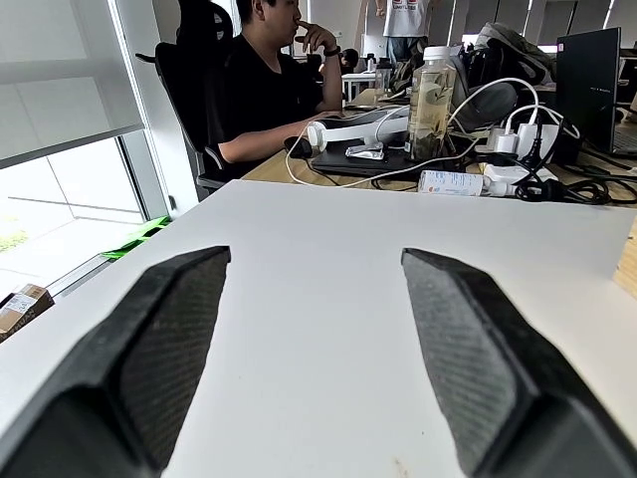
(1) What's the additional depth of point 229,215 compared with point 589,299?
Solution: 0.175 meters
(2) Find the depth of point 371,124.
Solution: 0.626 meters
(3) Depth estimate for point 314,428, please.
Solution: 0.181 meters
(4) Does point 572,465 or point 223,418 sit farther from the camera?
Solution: point 223,418
